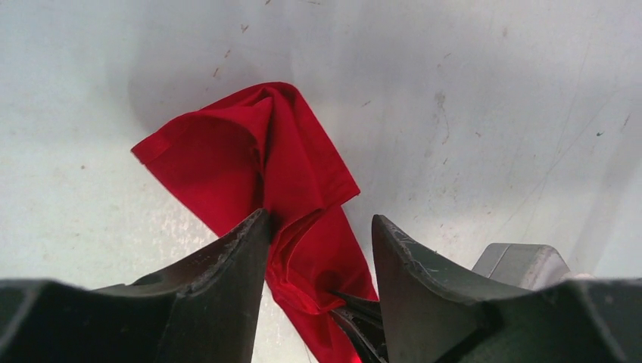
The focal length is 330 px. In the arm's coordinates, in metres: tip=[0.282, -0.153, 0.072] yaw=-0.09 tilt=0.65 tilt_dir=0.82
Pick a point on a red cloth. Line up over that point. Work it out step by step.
Red cloth: pixel (241, 156)
Going straight down, the gripper lands at: (308, 209)
Error right in the image ≈ -0.022 m
Error up in the image ≈ 0.019 m
Image right, in the arm's axes = (cos(yaw), sin(yaw)) = (cos(-0.09), sin(-0.09)) = (0.996, -0.090)
Image up, in the arm's axes = (-sin(yaw), cos(yaw)) = (0.090, 0.996)
Move = error right · image right + error up · image up = -0.022 · (0.996, -0.090) + 0.019 · (0.090, 0.996) = (-0.020, 0.021) m
Target = tip + move = (0.282, -0.153) + (-0.020, 0.021) = (0.262, -0.132) m
Length of the move = √((-0.020)² + 0.021²) = 0.029 m
Lined up before moving (within 0.02 m)? 0.029 ≥ 0.02, so no
